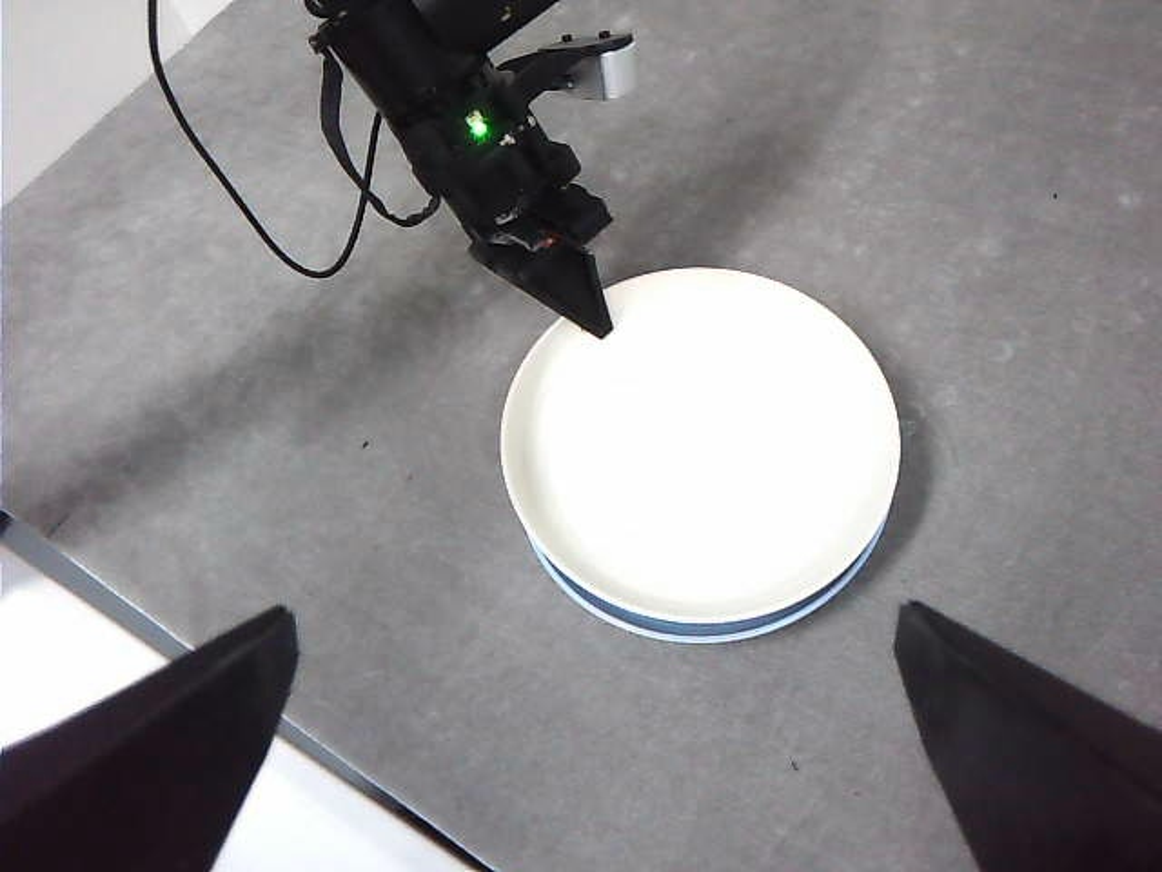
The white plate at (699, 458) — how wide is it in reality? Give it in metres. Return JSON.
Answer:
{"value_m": 0.206}
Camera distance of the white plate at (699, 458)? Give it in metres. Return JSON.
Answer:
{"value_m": 0.442}
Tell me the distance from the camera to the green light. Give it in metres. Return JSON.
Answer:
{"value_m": 0.396}
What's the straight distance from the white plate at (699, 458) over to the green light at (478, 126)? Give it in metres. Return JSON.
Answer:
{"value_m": 0.203}
